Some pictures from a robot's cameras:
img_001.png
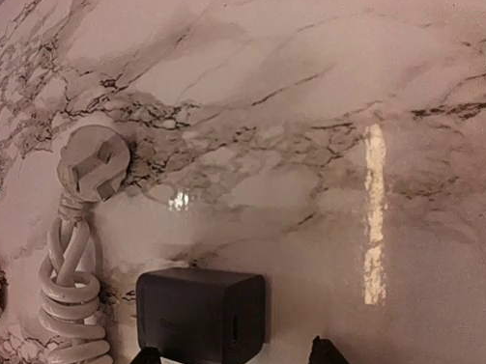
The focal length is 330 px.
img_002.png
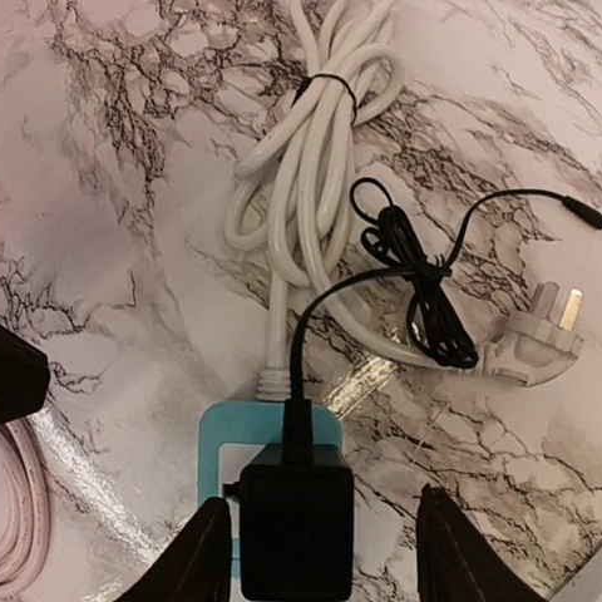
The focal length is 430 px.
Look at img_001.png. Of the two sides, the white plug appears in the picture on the left.
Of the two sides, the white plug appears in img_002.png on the right.
